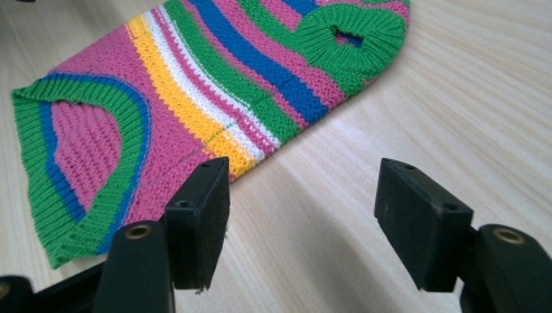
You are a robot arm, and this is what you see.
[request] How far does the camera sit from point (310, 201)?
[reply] 14.5cm.
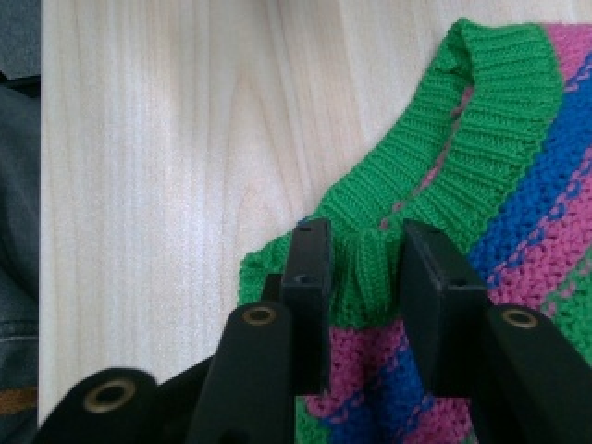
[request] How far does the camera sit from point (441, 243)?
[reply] 7.6cm.
